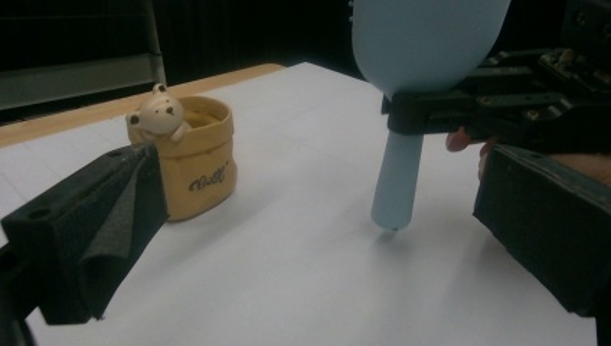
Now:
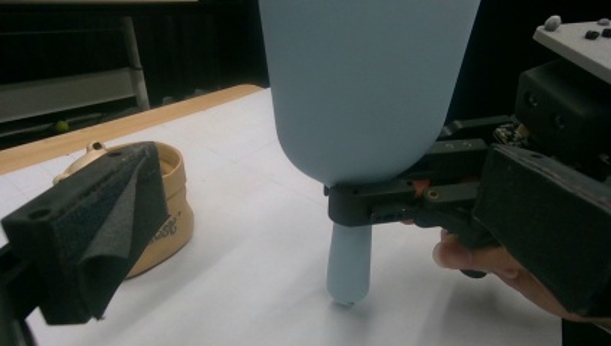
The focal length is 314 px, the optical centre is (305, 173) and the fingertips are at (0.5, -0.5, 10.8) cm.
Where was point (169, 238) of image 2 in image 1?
[218, 185]
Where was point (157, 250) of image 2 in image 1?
[208, 194]
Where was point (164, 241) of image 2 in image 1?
[214, 187]
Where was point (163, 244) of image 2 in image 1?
[213, 190]
